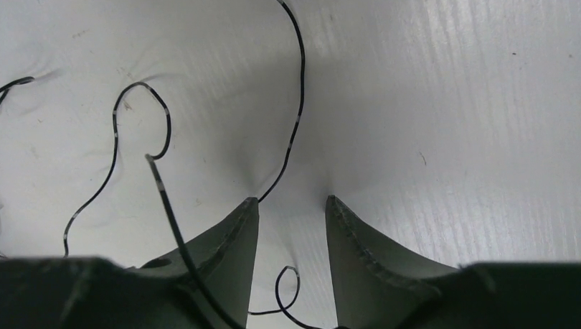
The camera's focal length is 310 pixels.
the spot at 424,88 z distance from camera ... 4.9 inches
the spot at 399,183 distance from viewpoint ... 5.7 inches
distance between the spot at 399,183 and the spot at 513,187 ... 1.9 inches
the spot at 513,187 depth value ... 5.2 inches
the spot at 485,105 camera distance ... 4.8 inches
